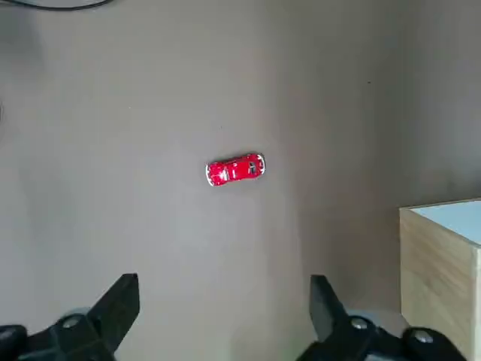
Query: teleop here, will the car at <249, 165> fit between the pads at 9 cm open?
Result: Yes.
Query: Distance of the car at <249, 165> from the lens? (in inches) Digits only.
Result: 22.7
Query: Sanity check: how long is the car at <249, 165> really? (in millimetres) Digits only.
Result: 122
